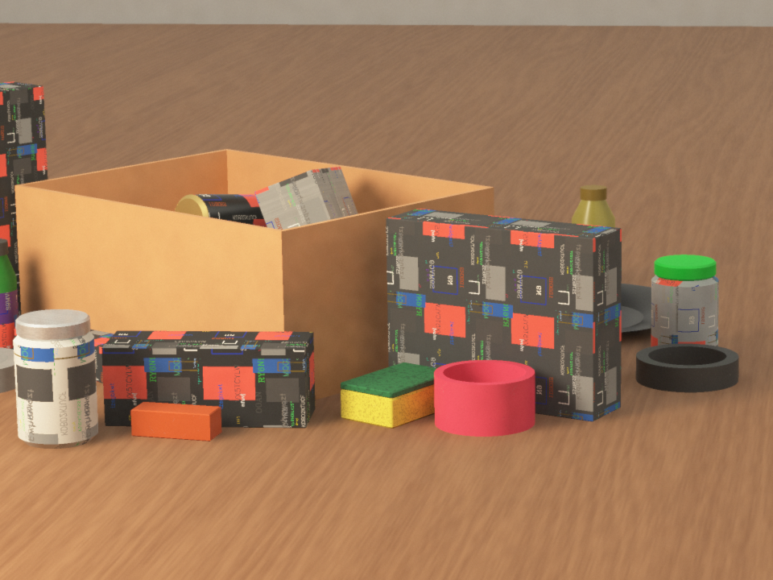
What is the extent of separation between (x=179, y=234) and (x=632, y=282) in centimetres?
66.6

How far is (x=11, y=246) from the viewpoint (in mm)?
2534

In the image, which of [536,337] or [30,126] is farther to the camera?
[30,126]

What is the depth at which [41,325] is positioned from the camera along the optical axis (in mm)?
2138

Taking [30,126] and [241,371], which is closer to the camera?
[241,371]

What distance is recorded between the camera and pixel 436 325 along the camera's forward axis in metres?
2.291

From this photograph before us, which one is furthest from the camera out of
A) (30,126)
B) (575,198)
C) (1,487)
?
(575,198)

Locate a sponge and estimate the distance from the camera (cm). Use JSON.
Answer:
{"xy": [390, 395], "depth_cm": 220.1}

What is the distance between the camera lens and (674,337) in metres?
2.429

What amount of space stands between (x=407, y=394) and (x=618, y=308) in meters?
0.212

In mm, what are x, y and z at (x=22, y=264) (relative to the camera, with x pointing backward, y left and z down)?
(-2534, 382, -27)

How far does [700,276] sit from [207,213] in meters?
0.503

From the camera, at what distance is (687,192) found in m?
3.372

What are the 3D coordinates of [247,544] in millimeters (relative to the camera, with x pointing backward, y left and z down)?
(-1892, 109, 199)

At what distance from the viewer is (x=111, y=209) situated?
241.7cm

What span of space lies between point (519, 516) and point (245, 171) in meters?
0.864

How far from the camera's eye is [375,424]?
2218 mm

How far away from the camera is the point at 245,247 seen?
7.504 ft
